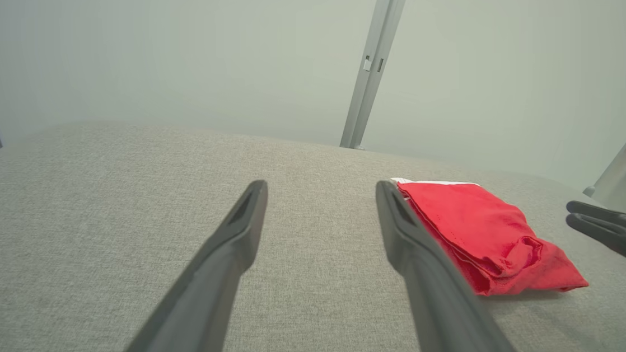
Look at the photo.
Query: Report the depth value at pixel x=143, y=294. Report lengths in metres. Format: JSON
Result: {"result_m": 0.202}
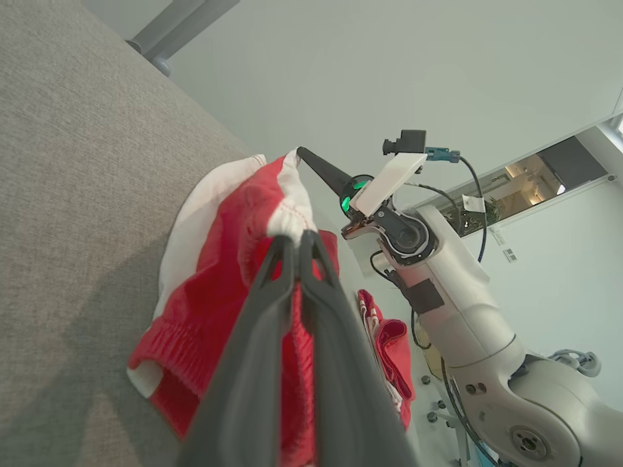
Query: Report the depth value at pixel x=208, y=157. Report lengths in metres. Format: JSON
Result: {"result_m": 0.279}
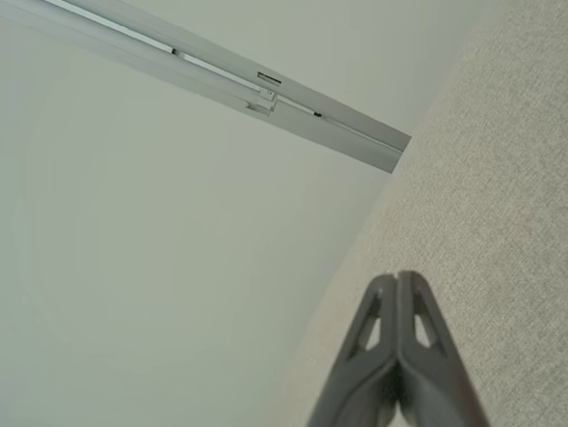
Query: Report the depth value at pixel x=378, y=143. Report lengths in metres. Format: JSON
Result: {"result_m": 0.775}
